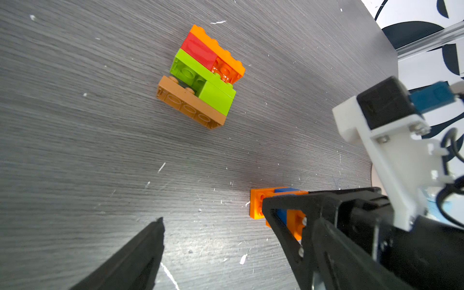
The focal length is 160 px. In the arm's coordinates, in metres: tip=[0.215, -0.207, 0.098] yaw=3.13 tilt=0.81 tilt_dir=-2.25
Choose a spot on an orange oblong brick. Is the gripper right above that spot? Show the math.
Orange oblong brick: pixel (179, 97)
Going straight down, the gripper lands at: (189, 203)
Gap right in the image ≈ -0.023 m
Gap up in the image ≈ 0.091 m
Image right, in the arm's axes = (cos(yaw), sin(yaw)) = (cos(3.13), sin(3.13)) = (-1.000, 0.012)
Image up, in the arm's axes = (-sin(yaw), cos(yaw)) = (-0.012, -1.000)
Move = gap right * image right + gap up * image up = -0.023 * (-1.000, 0.012) + 0.091 * (-0.012, -1.000) = (0.022, -0.091) m
New position = tip + move = (0.215, -0.207) + (0.022, -0.091) = (0.237, -0.298) m
Length of the move = sqrt(0.022^2 + (-0.091)^2) = 0.094 m
Lined up (within 0.02 m)? 0.094 >= 0.02, so no
